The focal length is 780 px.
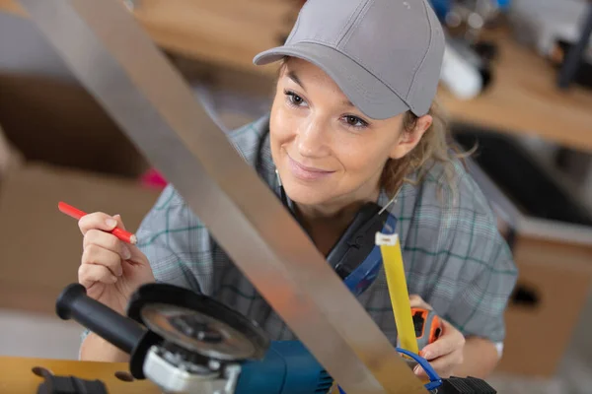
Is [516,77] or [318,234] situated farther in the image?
[516,77]

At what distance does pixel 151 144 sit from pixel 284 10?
1.54m

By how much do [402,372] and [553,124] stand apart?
1.29 meters

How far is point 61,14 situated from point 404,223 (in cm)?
71

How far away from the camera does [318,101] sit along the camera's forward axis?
84 centimetres

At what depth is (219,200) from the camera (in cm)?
51

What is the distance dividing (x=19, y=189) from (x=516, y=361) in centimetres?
136

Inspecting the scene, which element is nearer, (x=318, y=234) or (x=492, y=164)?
(x=318, y=234)

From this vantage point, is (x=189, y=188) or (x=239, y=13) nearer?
(x=189, y=188)

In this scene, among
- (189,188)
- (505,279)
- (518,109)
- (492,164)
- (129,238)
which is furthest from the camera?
(492,164)

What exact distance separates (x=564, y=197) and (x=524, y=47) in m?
0.43

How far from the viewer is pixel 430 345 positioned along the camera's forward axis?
2.69 feet

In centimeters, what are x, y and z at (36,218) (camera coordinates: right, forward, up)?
(-61, 183, -5)

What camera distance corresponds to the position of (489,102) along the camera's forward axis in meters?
1.77

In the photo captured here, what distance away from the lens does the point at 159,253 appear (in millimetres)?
940

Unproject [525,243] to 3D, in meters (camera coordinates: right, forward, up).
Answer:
(0.57, 1.95, -0.12)

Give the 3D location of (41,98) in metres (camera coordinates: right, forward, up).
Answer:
(-0.69, 2.12, 0.27)

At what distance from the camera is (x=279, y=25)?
1871mm

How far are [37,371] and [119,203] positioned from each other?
117 centimetres

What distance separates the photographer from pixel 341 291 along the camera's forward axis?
0.56 meters

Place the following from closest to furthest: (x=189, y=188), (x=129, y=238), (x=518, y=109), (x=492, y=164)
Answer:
1. (x=189, y=188)
2. (x=129, y=238)
3. (x=518, y=109)
4. (x=492, y=164)

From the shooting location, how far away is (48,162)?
2217 mm

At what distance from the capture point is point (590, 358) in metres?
2.31
